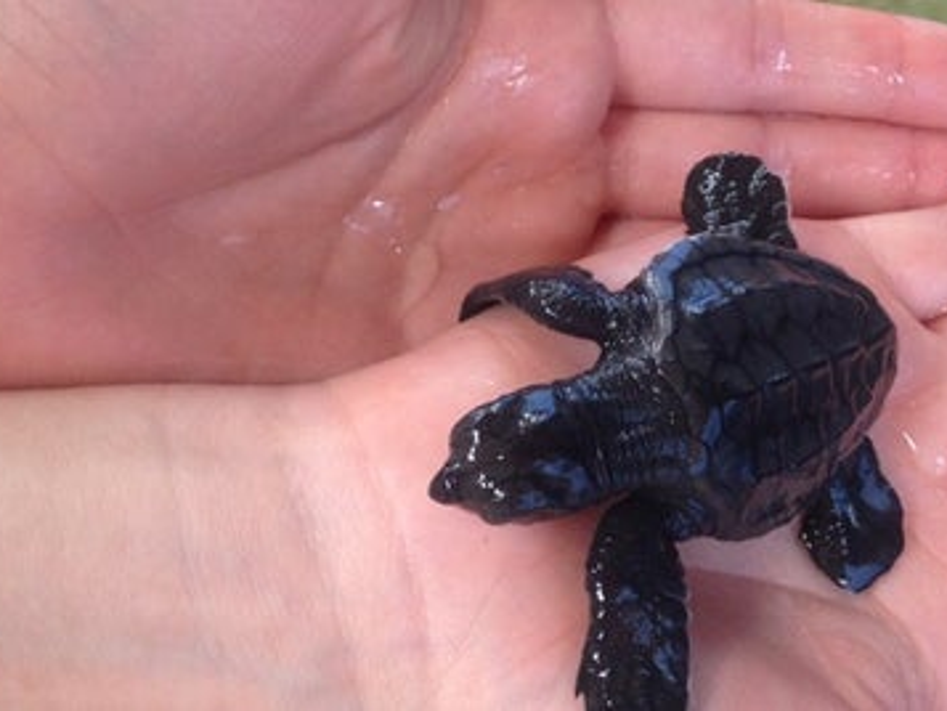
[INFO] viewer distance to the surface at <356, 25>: 32.5cm
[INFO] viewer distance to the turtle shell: 30.5cm
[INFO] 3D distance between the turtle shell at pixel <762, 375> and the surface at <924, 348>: 5.1cm
